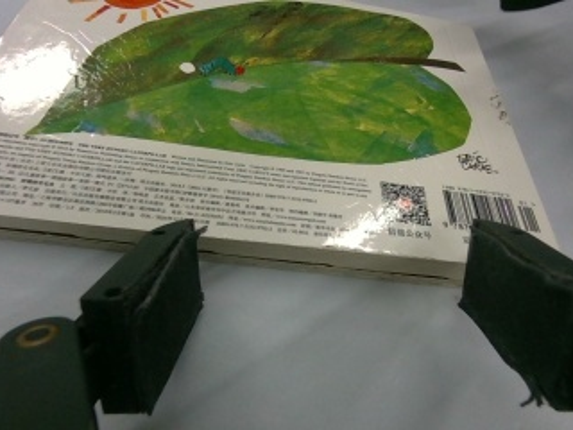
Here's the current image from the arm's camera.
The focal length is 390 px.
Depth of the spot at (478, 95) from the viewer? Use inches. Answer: 5.9
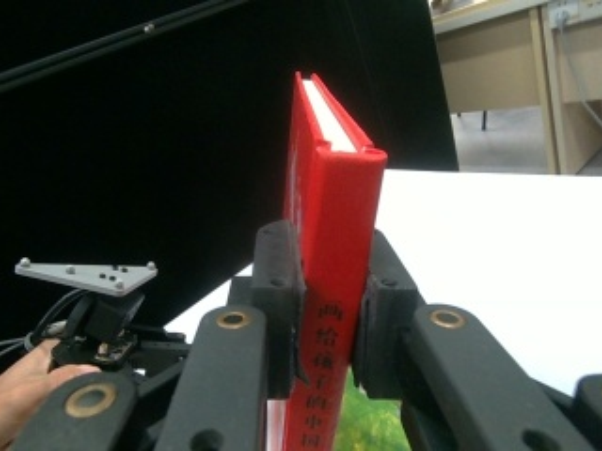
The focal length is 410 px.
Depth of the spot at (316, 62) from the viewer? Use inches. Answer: 56.7
